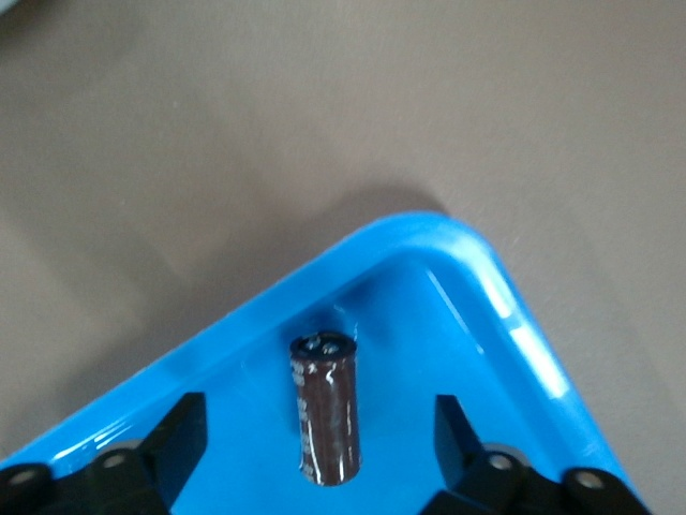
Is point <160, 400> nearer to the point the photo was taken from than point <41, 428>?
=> yes
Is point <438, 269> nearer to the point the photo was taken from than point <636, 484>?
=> yes
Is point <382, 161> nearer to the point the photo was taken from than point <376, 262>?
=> no
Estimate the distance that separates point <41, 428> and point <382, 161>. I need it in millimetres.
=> Straight line: 218 millimetres.
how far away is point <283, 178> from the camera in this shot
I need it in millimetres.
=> Roughly 177 millimetres.
